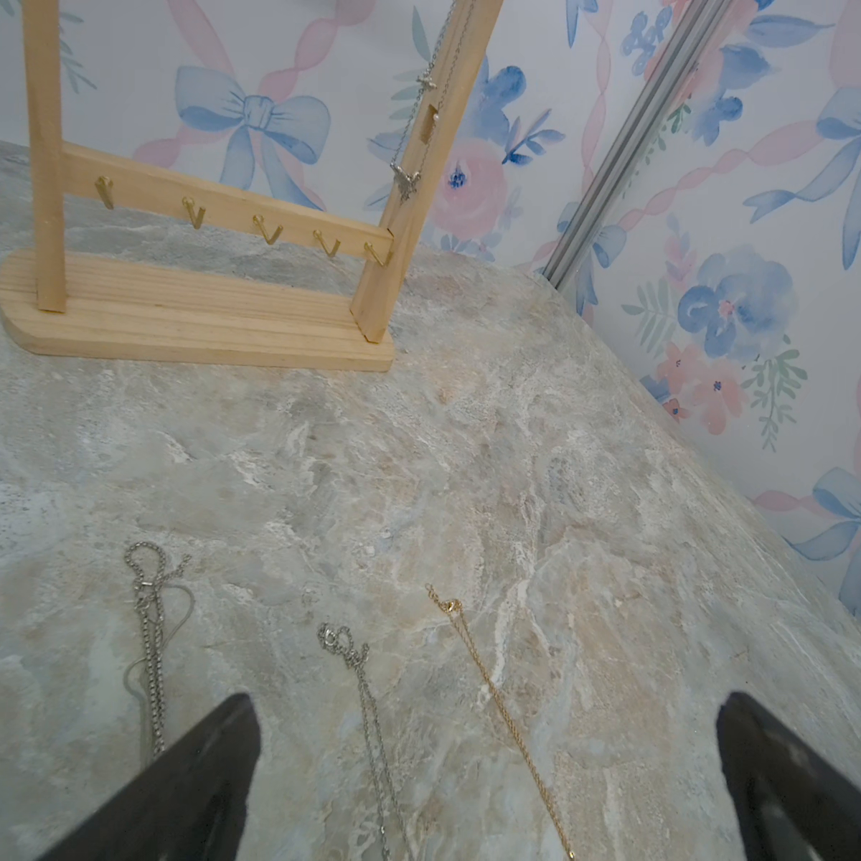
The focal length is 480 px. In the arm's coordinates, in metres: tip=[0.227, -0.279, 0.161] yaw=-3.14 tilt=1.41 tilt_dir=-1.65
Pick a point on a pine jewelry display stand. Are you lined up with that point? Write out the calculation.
Pine jewelry display stand: at (92, 306)
Spot straight below the gripper: below the picture
Error right in the picture ≈ -0.212 m
Error up in the picture ≈ 0.236 m
Picture right, in the arm's axes = (cos(yaw), sin(yaw)) = (cos(-3.14), sin(-3.14)) = (-1.000, -0.002)
Picture up, in the arm's axes = (-sin(yaw), cos(yaw)) = (0.002, -1.000)
Move = error right * picture right + error up * picture up = -0.212 * (-1.000, -0.002) + 0.236 * (0.002, -1.000) = (0.212, -0.236) m
Goal = tip + move = (0.227, -0.279) + (0.212, -0.236) = (0.439, -0.515) m
Length of the move = sqrt(0.212^2 + (-0.236)^2) = 0.317 m
Lined up (within 0.02 m)? 0.317 >= 0.02, so no
